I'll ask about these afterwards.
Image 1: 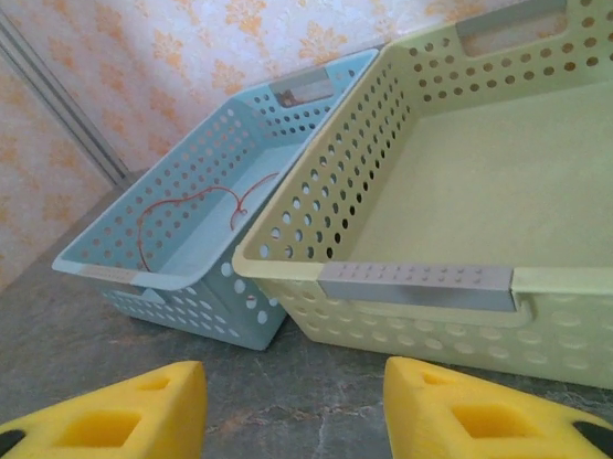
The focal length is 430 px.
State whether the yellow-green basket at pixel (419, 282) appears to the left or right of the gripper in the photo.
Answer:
right
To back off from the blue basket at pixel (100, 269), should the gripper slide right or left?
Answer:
right
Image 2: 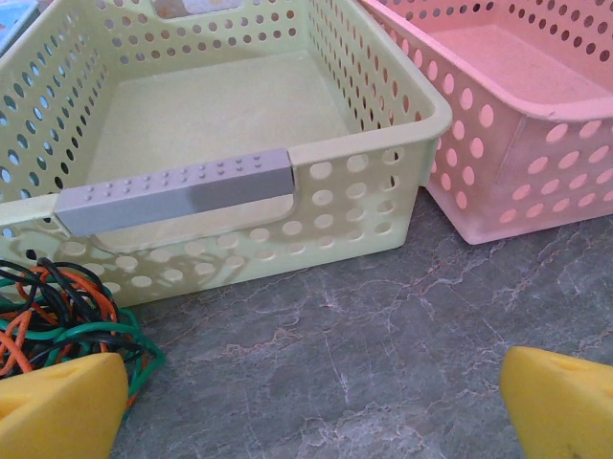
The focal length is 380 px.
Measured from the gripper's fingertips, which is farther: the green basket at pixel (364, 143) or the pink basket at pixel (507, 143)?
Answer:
the pink basket
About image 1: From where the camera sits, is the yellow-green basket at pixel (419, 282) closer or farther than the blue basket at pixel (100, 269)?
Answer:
closer
